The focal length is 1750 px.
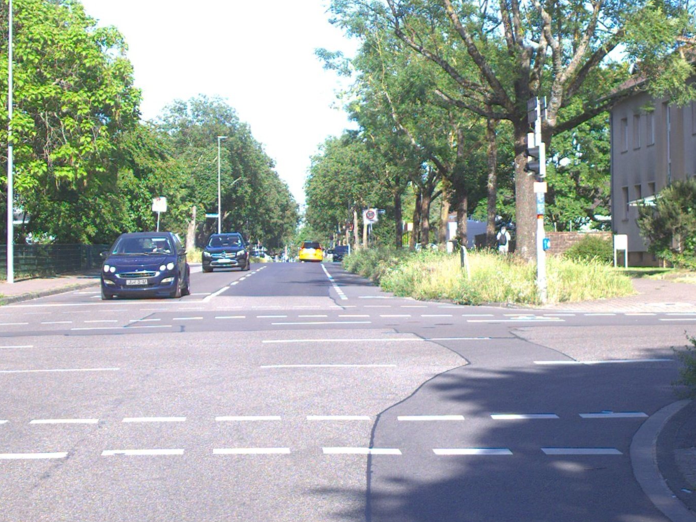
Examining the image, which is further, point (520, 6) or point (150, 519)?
point (520, 6)

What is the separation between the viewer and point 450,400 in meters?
14.9

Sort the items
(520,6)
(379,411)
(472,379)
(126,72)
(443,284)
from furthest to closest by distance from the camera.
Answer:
(126,72) → (520,6) → (443,284) → (472,379) → (379,411)

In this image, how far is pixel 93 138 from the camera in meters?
54.2

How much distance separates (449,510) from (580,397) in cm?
583

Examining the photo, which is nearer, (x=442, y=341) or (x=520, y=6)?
(x=442, y=341)

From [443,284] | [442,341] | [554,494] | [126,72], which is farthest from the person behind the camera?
[126,72]

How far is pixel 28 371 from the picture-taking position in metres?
18.7

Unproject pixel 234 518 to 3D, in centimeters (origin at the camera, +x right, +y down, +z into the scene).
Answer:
(-58, 131, 901)

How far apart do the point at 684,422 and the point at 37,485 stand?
521cm

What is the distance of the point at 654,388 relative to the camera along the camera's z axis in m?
15.9

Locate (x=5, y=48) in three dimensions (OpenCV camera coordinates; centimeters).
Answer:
(-1220, -753, 6236)

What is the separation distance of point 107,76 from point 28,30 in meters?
5.29

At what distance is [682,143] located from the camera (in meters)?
64.3

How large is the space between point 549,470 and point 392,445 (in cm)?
137

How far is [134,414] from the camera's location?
1379 centimetres

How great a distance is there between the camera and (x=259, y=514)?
918 cm

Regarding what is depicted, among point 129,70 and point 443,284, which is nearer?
point 443,284

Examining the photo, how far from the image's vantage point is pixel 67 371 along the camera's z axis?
18441 millimetres

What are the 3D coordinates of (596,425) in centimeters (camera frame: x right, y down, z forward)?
(184, 121, 1300)

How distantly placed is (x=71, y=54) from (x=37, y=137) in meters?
2.71

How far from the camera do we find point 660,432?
12565 millimetres

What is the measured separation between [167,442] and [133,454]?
674mm
